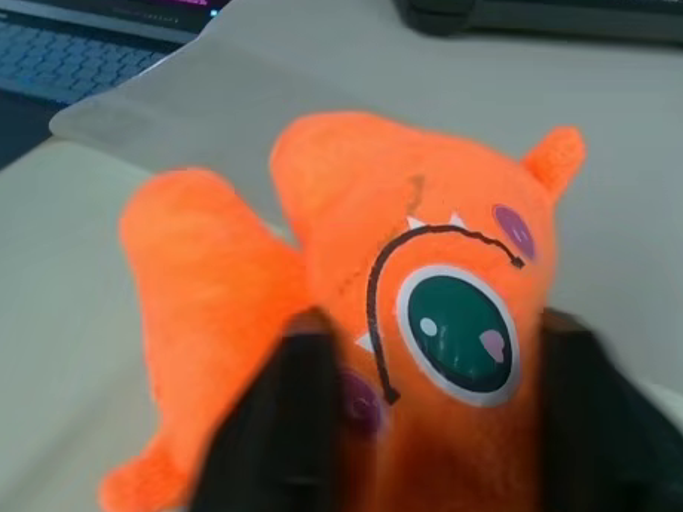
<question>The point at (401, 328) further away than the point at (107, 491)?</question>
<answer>No.</answer>
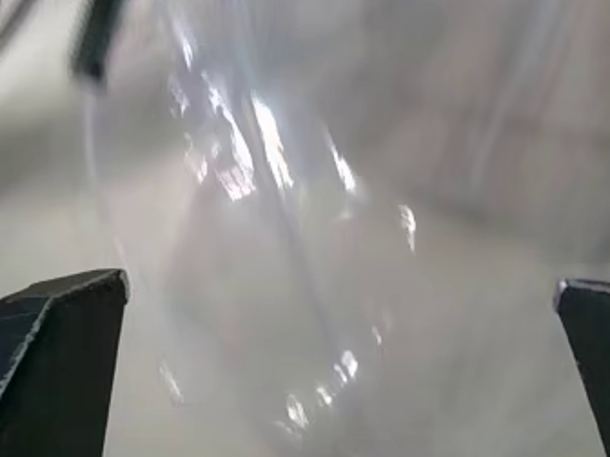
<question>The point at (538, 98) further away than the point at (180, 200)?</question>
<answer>No.</answer>
